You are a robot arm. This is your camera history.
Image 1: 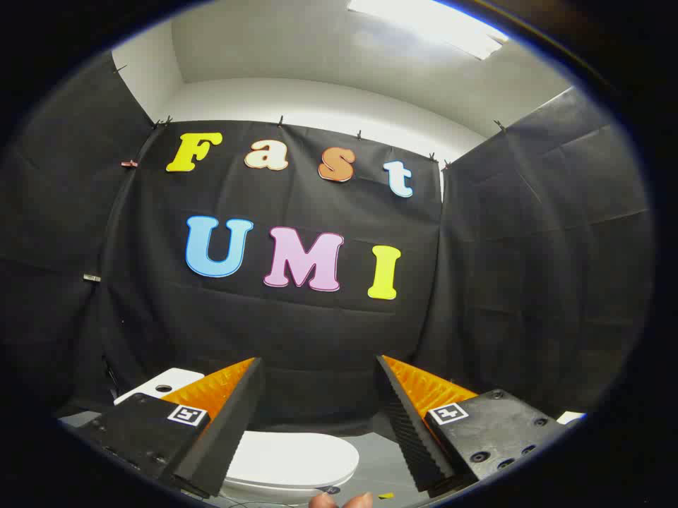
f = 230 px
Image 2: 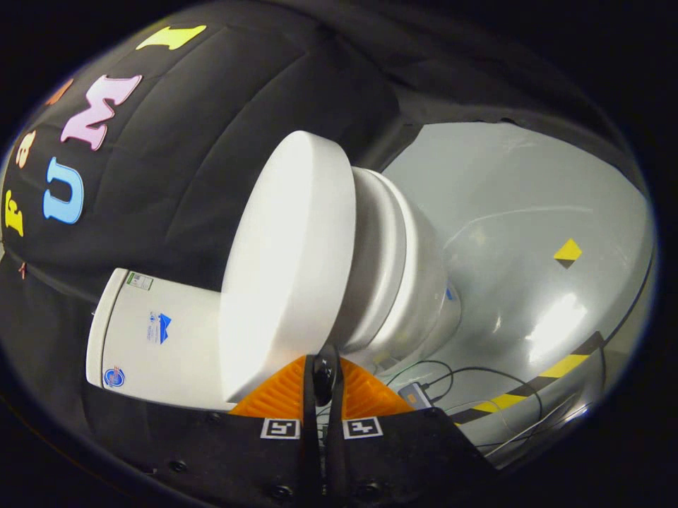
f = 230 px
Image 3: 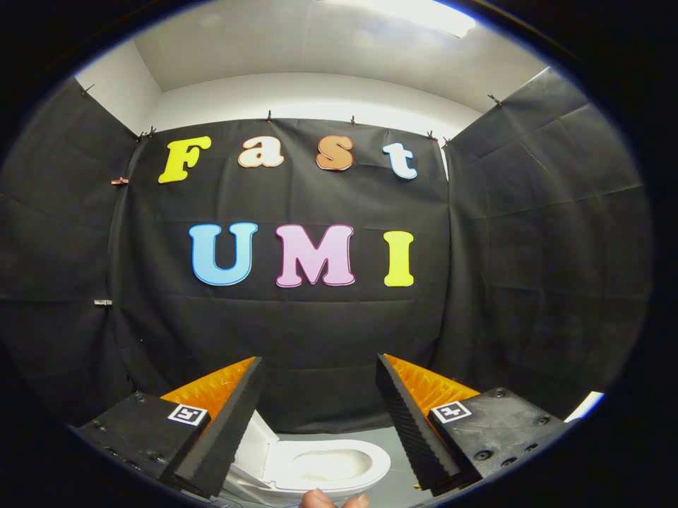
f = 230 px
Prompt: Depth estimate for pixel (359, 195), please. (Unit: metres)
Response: 1.14 metres

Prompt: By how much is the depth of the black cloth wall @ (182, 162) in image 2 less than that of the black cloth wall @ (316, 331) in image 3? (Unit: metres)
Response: 0.39 metres

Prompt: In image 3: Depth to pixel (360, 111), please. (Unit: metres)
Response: 1.30 metres

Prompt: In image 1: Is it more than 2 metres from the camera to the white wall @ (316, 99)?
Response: No

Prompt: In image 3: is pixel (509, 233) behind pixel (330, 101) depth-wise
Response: No

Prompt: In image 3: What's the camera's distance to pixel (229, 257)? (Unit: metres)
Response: 0.94 metres

